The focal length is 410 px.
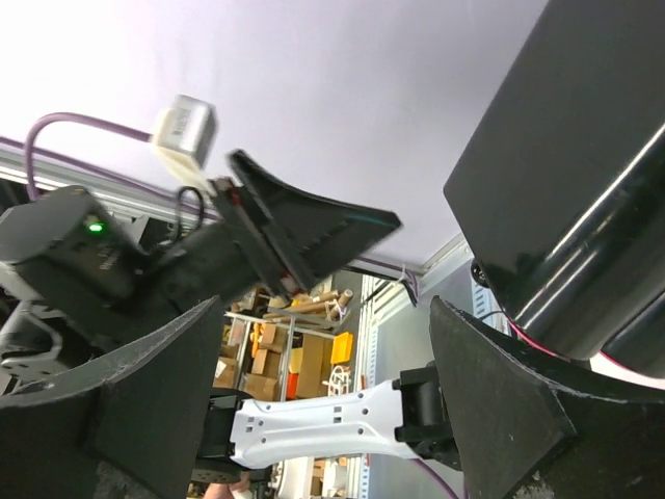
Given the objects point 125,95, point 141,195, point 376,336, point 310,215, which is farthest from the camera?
point 376,336

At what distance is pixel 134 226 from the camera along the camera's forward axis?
712mm

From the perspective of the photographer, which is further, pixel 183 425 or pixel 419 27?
pixel 419 27

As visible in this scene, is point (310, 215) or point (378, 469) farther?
point (378, 469)

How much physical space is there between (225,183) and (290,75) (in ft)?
0.788

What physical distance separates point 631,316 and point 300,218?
0.194 meters

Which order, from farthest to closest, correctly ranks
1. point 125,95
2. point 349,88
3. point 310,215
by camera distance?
point 125,95 > point 349,88 > point 310,215

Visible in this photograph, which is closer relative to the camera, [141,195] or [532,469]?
[532,469]

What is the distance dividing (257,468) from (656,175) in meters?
0.430

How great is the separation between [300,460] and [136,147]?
32.06 inches

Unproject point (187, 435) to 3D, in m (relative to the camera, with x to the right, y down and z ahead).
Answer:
(-0.039, 0.050, 0.110)

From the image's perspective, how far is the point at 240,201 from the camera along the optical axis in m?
0.266

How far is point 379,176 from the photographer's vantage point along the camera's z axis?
1.882ft

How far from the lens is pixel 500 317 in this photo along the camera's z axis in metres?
0.514

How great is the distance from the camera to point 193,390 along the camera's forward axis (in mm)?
116

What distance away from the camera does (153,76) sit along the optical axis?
0.468 metres

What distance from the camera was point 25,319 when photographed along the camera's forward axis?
24.1cm

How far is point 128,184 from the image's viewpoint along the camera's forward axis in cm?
65.4

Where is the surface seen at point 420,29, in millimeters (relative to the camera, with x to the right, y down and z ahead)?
(86, -212, 388)

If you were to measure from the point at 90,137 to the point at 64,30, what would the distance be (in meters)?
0.179

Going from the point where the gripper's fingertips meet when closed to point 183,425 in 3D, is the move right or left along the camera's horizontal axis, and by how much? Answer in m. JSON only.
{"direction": "left", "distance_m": 0.037}

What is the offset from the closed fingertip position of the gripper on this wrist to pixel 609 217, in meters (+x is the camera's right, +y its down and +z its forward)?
(0.131, -0.036, 0.037)

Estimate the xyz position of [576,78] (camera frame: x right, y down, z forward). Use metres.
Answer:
(0.136, -0.095, 0.222)

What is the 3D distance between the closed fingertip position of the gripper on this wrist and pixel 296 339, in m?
3.696

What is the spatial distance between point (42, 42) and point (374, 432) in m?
0.540

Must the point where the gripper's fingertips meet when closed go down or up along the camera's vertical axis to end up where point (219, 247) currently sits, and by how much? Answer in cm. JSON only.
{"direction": "up", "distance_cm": 2.2}

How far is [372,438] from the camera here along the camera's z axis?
37.2 cm
